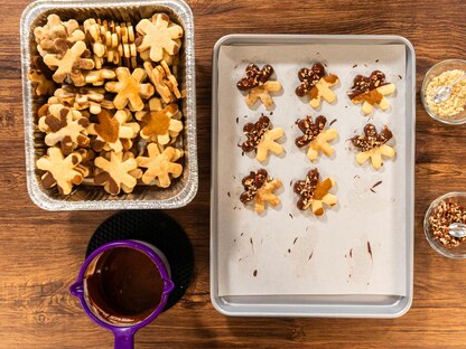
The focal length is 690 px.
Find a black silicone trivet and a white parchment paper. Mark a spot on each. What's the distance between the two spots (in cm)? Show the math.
Black silicone trivet: at (155, 236), depth ≈ 109.3 cm
White parchment paper: at (360, 190), depth ≈ 110.8 cm
Offset across the image ≈ 33.6 cm
Depth offset = 110.8 − 109.3 = 1.5 cm
Straight-line distance = √(offset across the image² + depth offset²) = √(33.6² + 1.5²) = 33.6 cm
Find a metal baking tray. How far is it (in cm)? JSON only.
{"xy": [220, 198], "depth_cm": 110.1}
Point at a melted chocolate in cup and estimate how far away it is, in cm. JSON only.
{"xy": [122, 286], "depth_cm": 107.1}
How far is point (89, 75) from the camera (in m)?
0.970
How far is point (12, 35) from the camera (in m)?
1.101
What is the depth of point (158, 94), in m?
0.996
